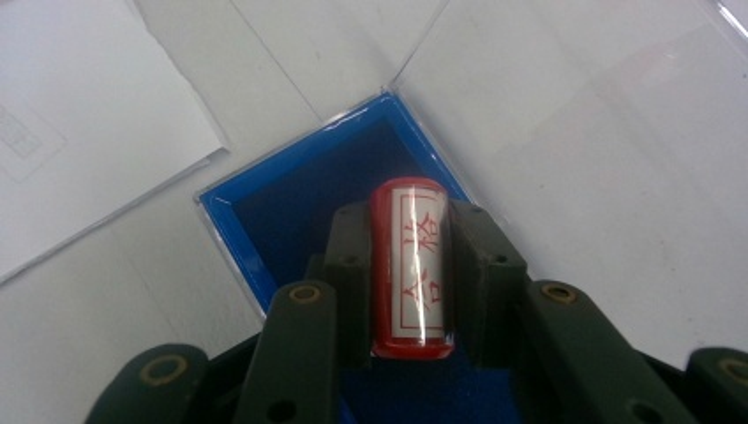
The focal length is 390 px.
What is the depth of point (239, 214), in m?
0.134
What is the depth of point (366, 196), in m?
0.140
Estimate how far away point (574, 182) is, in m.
0.163
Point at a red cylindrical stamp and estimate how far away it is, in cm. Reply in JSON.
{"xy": [411, 292], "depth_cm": 8.7}
